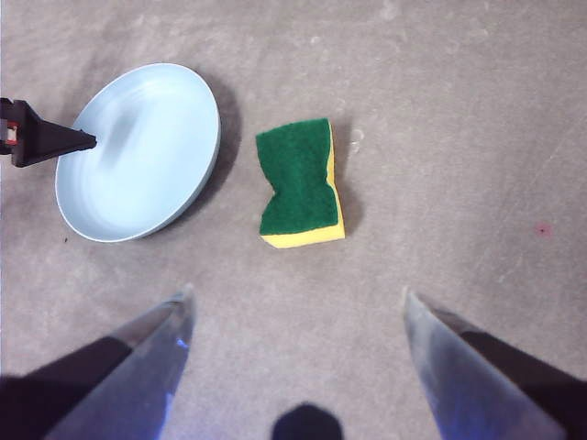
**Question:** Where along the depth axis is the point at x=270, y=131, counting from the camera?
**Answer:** Roughly 36.0 cm.

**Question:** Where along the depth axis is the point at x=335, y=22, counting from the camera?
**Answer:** Roughly 41.6 cm.

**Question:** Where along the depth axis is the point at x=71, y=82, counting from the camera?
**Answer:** Roughly 53.8 cm.

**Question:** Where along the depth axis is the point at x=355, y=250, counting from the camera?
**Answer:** Roughly 33.6 cm.

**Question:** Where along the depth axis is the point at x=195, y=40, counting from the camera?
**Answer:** Roughly 48.0 cm.

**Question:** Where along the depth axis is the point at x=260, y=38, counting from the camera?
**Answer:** Roughly 44.5 cm.

